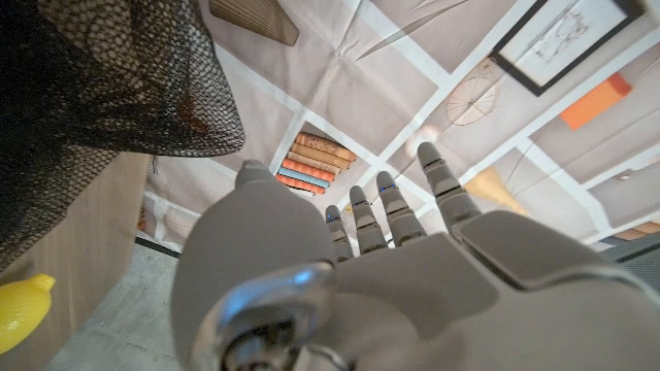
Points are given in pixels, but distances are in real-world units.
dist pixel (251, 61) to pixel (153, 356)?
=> about 29.1 inches
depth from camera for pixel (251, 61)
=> about 13.0 inches
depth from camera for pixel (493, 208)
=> about 17.3 inches
